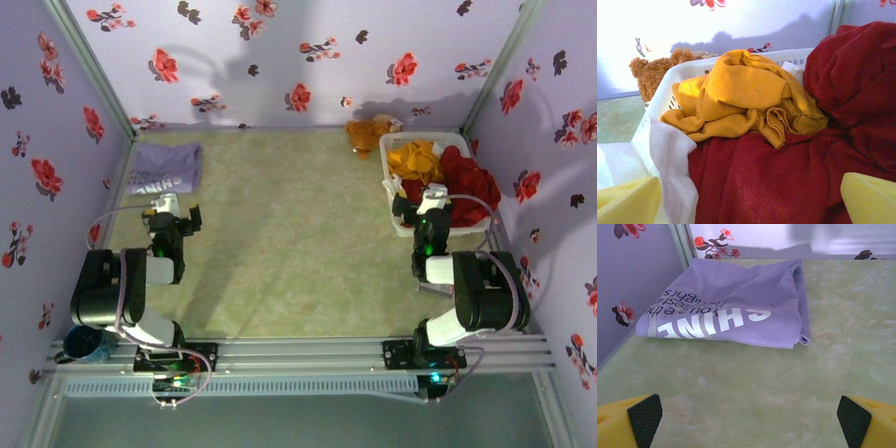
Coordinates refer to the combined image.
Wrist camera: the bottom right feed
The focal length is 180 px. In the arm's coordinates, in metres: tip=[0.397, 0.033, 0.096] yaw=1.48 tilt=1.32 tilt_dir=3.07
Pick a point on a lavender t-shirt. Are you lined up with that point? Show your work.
Lavender t-shirt: pixel (737, 299)
Where the gripper would land, going straight down: (756, 443)
Offset right in the picture ≈ -0.023 m
Offset up in the picture ≈ 0.183 m
Picture right, in the arm's axes = (cos(yaw), sin(yaw)) = (cos(1.48), sin(1.48)) = (0.091, 0.996)
Picture up, in the arm's axes = (-sin(yaw), cos(yaw)) = (-0.996, 0.091)
Move = offset right × picture right + offset up × picture up = -0.023 × (0.091, 0.996) + 0.183 × (-0.996, 0.091) = (-0.184, -0.006) m
New position = tip + move = (0.397, 0.033) + (-0.184, -0.006) = (0.213, 0.027) m
Length of the move = √((-0.184)² + (-0.006)²) = 0.184 m
Lined up (within 0.02 m)? 0.184 ≥ 0.02, so no
